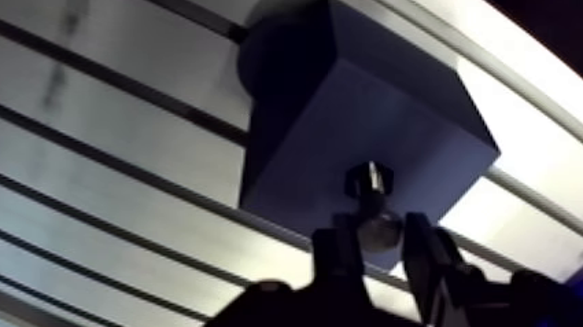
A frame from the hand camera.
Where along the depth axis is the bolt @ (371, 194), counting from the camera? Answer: 0.185 m
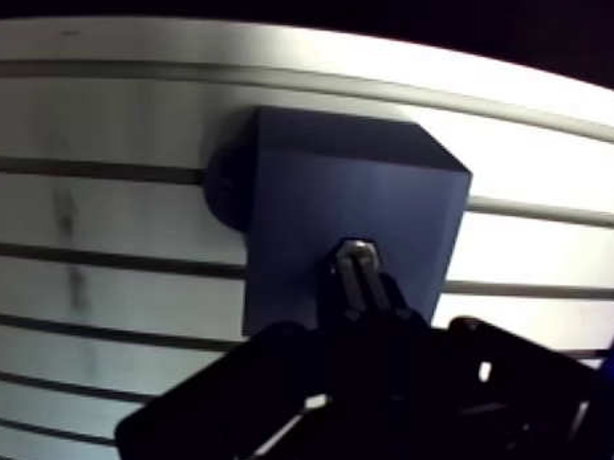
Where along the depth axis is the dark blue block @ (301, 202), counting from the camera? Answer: 0.170 m
